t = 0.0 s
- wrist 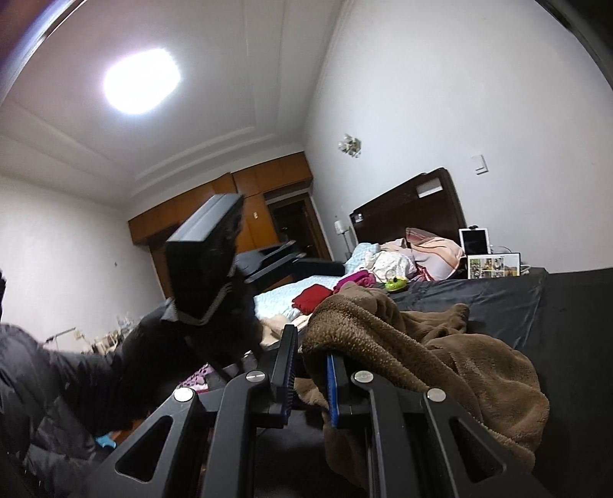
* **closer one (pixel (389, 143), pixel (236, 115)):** pixel (389, 143)
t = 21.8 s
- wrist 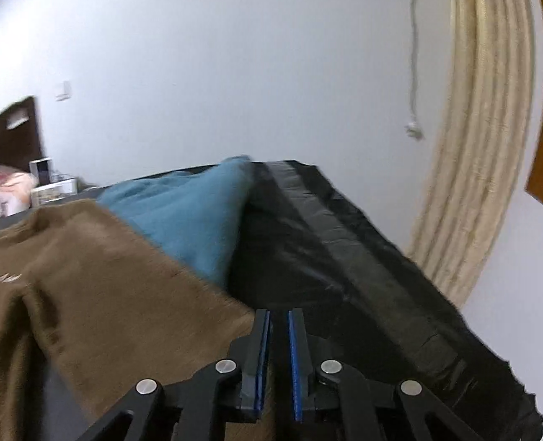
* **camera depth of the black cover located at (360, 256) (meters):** 0.29
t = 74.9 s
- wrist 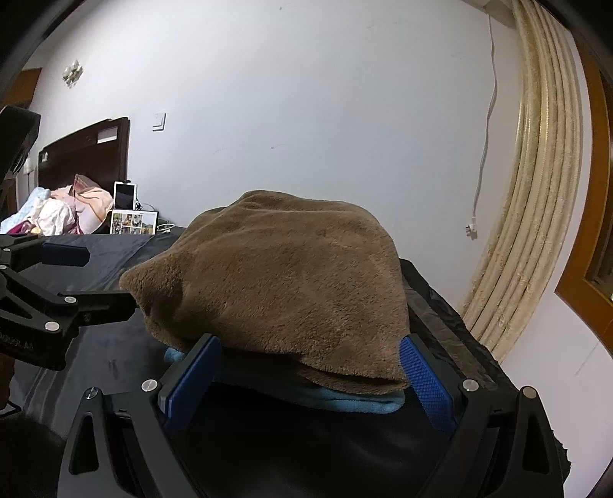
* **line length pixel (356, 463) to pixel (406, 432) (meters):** 0.07
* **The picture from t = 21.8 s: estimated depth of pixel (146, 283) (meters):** 0.20
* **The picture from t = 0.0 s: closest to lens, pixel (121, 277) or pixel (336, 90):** pixel (336, 90)
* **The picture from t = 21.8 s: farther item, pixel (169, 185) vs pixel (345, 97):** pixel (345, 97)
